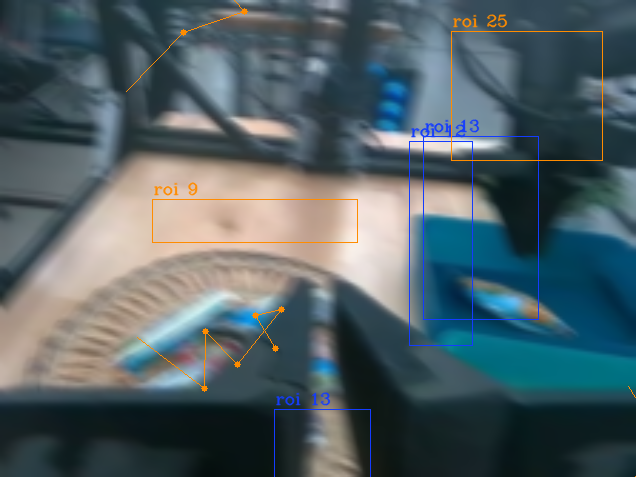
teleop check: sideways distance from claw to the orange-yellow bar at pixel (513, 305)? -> right by 24.2 centimeters
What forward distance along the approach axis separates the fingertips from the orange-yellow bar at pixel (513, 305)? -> roughly 32.2 centimeters
